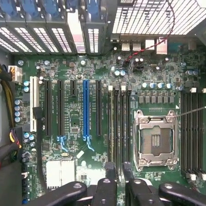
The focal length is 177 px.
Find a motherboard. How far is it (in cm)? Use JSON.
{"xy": [78, 111], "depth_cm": 28.9}
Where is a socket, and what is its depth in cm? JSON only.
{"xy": [156, 139], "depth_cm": 29.4}
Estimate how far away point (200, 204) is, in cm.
8.4
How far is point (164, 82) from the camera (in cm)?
29.8
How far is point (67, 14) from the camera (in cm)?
18.0
